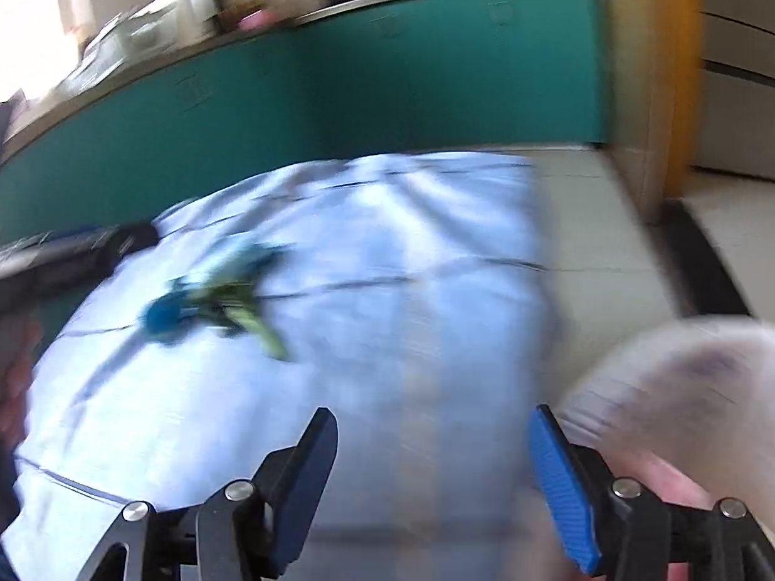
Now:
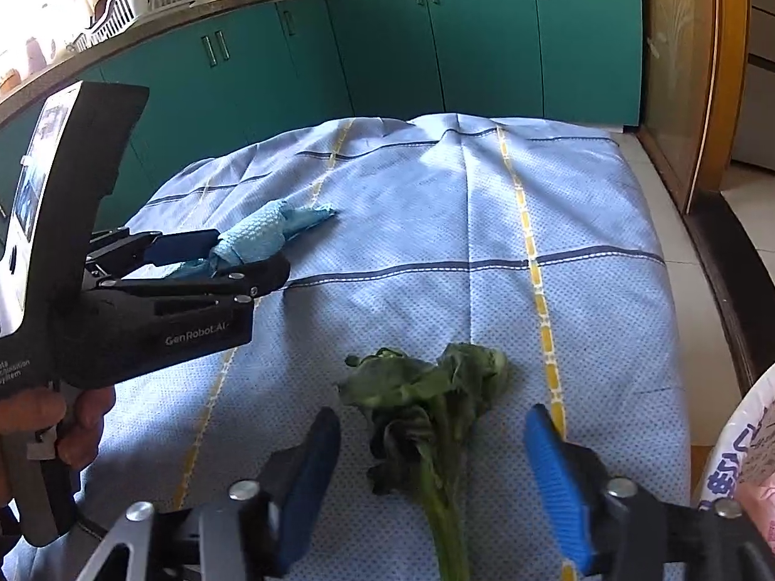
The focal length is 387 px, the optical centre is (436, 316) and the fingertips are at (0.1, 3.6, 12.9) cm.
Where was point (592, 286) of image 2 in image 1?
[468, 292]
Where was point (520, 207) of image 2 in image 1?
[424, 232]
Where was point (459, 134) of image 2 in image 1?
[388, 174]
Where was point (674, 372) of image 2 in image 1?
[529, 356]
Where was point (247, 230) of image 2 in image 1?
[212, 265]
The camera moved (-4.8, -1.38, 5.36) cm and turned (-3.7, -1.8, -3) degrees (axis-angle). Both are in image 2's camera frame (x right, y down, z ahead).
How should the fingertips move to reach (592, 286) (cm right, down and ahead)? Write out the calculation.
Match in image 1: (468, 292)
Lens distortion: too large to triangulate
Depth by eye ≈ 17.7 cm
Right of the camera ≈ 7.6 cm
Down from the camera ≈ -1.4 cm
From the fingertips = (right, down, depth) - fingertips = (7.6, -1.4, 17.7) - (0.1, 3.6, 12.9) = (7.5, -5.0, 4.8) cm
Is that point where the fingertips would close? no
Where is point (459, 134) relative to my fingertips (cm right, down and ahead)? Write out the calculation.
Match in image 1: (388, 174)
Lens distortion: too large to triangulate
Depth by eye ≈ 29.8 cm
Right of the camera ≈ 1.9 cm
Down from the camera ≈ -15.2 cm
From the fingertips = (right, down, depth) - fingertips = (1.9, -15.2, 29.8) - (0.1, 3.6, 12.9) = (1.8, -18.8, 16.9) cm
Is that point where the fingertips would close? no
